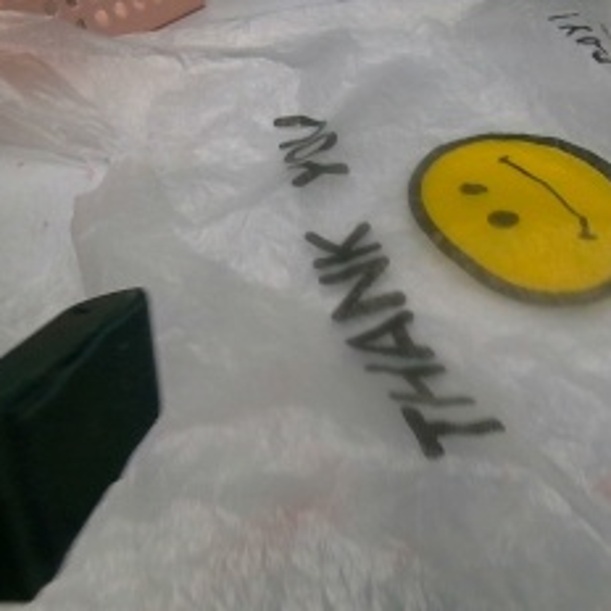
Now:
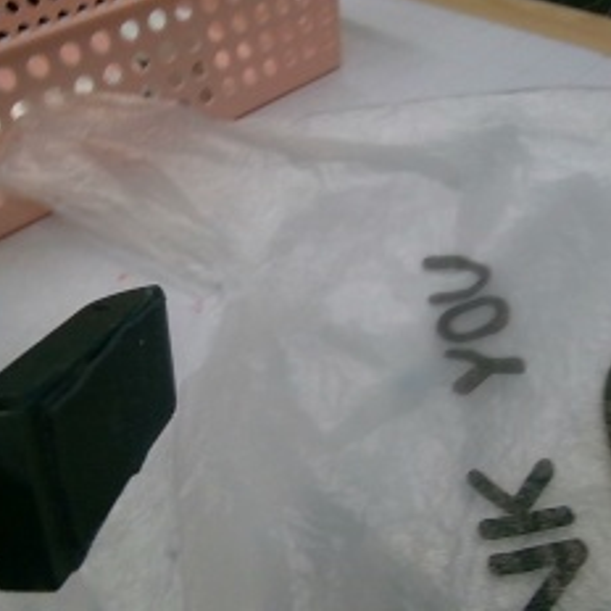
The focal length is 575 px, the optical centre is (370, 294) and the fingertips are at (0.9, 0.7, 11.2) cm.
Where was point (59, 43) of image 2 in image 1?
out of view
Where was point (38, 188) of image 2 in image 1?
out of view
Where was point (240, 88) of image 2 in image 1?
[113, 20]
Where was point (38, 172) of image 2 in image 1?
out of view
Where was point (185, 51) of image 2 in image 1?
out of view
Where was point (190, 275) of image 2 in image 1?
[83, 156]
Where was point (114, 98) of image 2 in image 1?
out of view
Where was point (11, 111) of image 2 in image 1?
out of view
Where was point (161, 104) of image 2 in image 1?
[40, 17]
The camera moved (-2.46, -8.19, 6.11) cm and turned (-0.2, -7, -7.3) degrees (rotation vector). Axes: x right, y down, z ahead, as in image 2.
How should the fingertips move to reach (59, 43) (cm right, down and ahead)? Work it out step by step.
Match in image 1: out of view, so can't triangulate
Depth ≈ 25.0 cm
Right of the camera ≈ -13.7 cm
Down from the camera ≈ -11.0 cm
Offset = (right, down, depth) − fingertips = (-13.7, -11.0, 25.0) − (0.9, 0.7, 11.2) = (-14.6, -11.7, 13.8) cm
Would closing now pinch that exact spot? no
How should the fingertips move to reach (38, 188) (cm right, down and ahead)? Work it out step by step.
Match in image 1: out of view, so can't triangulate
Depth ≈ 26.7 cm
Right of the camera ≈ -15.6 cm
Down from the camera ≈ -5.0 cm
Offset = (right, down, depth) − fingertips = (-15.6, -5.0, 26.7) − (0.9, 0.7, 11.2) = (-16.5, -5.7, 15.5) cm
Would closing now pinch that exact spot? no
